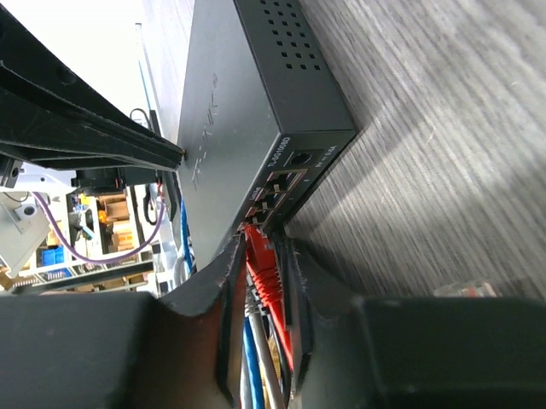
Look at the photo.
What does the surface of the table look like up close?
It is grey with a streaky, wood-grain-like pattern.
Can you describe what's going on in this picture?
A dark box with a row of ports sits on a grey tabletop, with a black gripper close up in front of it. A black pointed part touches the box from the left, and several coloured cables run below. The background shows a cluttered room with shelves and equipment.
What depth would a depth sensor at the camera report for point [97, 275]? Roughly is fine.
3062 mm
Estimate how far from the lens point [251, 111] is. Roughly is fine.
106 mm
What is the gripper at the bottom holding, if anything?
A red cable connector
Tell me the distance from the camera to the switch seen at [230, 94]. Roughly is fine.
121 mm
Can you tell how far point [50, 171] is from the camera? Roughly is fine.
444 mm
